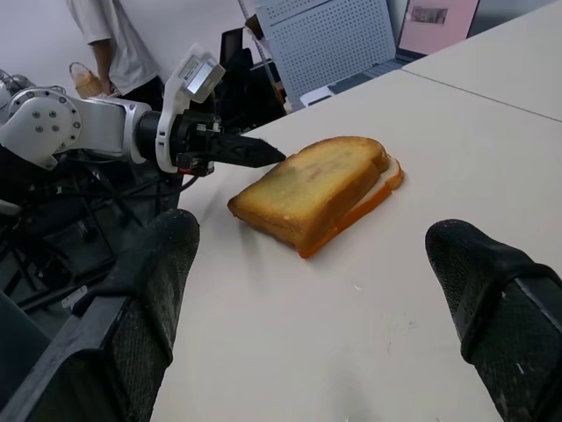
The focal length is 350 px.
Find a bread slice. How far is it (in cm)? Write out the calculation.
Location: (317, 192)
Edge pixels: (265, 231), (381, 145)
Apparent size = √((381 − 265)² + (231 − 145)²) = 144 px
Physical size ≈ 13.9 cm
Distance from the camera = focal length × physical size / apparent size = 350 × 13.9 / 144 = 33.8 cm
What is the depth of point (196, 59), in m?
0.326
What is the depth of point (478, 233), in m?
0.087
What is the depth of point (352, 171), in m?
0.319
